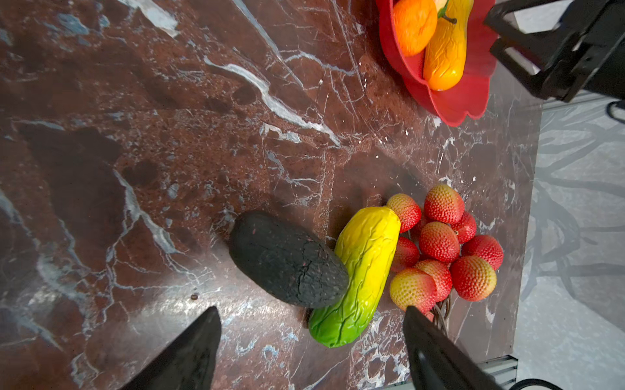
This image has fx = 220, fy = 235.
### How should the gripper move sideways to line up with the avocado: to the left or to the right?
Left.

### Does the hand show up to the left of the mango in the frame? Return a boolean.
True

